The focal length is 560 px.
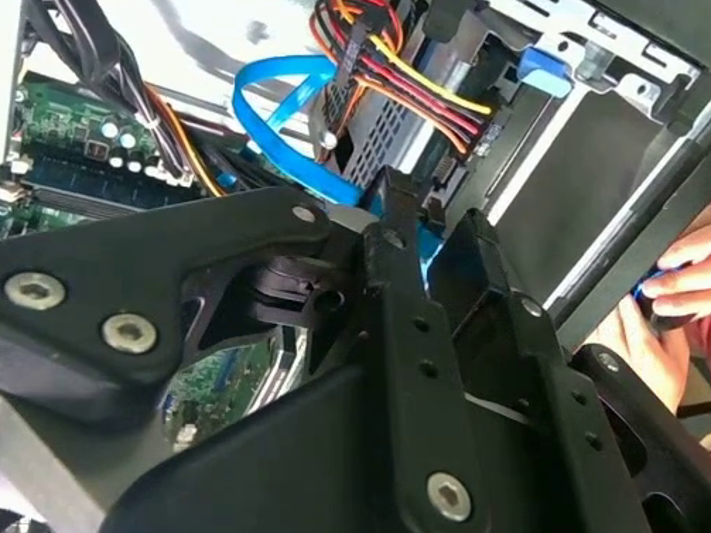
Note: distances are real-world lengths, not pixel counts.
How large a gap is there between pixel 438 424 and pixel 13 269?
58 mm

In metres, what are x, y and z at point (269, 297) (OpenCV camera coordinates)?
(-0.017, 0.006, 0.113)

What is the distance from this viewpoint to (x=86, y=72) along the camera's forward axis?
0.206m

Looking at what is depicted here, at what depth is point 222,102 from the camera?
0.321 meters

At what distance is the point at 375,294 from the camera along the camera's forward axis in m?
0.099

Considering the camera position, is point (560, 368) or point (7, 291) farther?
point (560, 368)

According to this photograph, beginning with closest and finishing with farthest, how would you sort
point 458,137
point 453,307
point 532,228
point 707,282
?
point 453,307
point 458,137
point 532,228
point 707,282

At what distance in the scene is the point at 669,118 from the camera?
0.582 ft

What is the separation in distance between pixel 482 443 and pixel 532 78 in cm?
12.0

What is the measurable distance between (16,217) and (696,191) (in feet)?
1.128

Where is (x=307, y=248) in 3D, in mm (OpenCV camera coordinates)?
(-9, -4, 112)

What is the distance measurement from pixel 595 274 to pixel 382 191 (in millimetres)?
111

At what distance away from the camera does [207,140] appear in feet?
0.879

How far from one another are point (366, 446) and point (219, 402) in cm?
38.7

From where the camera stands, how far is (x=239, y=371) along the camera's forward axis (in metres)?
0.399

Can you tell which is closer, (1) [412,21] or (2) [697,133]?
(2) [697,133]

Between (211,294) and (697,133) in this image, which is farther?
(697,133)

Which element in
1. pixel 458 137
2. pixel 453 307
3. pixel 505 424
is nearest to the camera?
pixel 505 424

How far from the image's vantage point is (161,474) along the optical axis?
0.063 m

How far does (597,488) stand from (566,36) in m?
0.135

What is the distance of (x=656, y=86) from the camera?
0.583 ft

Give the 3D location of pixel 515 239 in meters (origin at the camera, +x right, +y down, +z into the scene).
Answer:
(0.083, -0.014, 0.287)

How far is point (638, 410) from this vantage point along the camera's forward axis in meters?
0.106
